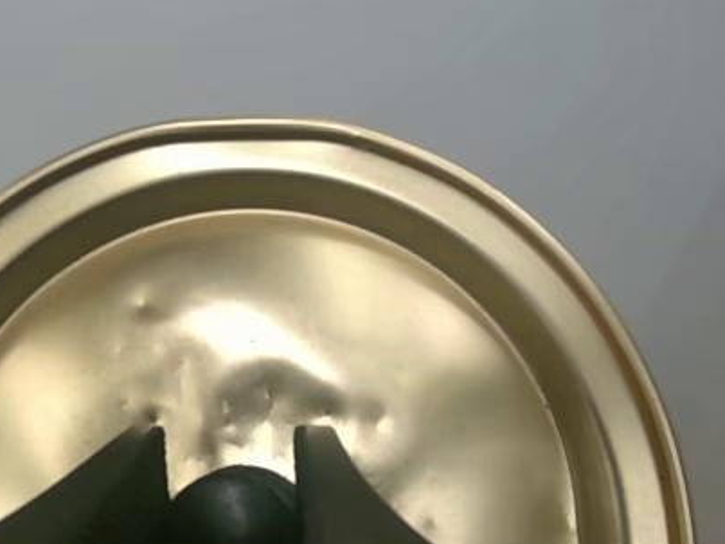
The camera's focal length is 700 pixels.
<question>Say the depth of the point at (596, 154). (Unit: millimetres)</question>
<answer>~388 mm</answer>
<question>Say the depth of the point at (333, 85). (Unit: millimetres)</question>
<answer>~345 mm</answer>
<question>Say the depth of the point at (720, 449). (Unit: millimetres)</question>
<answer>~505 mm</answer>
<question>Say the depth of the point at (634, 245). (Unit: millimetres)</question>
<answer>~413 mm</answer>
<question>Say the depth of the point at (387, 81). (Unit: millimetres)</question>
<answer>~350 mm</answer>
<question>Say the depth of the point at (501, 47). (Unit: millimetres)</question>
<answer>~367 mm</answer>
